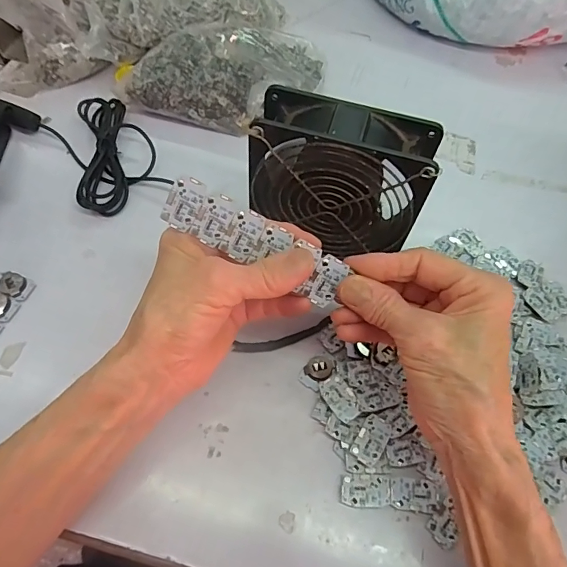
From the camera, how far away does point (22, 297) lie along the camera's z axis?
316 mm

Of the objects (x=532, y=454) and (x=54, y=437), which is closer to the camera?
(x=54, y=437)

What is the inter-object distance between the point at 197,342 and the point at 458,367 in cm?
12.9

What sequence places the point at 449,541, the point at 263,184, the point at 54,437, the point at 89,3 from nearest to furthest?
the point at 54,437 → the point at 449,541 → the point at 263,184 → the point at 89,3

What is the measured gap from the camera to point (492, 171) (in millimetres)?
419

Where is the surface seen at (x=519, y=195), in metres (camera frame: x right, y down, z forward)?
(0.227, -0.085, 0.408)

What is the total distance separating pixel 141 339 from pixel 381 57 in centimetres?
45.5

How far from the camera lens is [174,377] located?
22.5 cm

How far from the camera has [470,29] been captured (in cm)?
48.9

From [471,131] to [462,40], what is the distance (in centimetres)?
14.3

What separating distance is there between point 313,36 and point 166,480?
49.6cm

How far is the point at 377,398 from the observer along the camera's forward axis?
281mm

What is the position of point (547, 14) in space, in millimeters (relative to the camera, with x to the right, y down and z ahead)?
(292, -296, 465)

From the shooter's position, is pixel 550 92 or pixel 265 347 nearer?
pixel 265 347

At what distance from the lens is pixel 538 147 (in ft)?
1.458

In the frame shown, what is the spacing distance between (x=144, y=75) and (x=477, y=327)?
1.186 ft

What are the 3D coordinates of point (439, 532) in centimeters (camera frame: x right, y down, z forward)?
(9.2, 14.6, 25.3)

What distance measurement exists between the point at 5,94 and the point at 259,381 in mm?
385

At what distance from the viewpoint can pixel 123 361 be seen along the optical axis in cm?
21.4

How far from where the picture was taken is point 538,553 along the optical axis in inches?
7.70

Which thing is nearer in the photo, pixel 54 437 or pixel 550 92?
pixel 54 437

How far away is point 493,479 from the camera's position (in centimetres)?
19.7

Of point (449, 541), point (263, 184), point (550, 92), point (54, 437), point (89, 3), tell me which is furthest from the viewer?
point (550, 92)
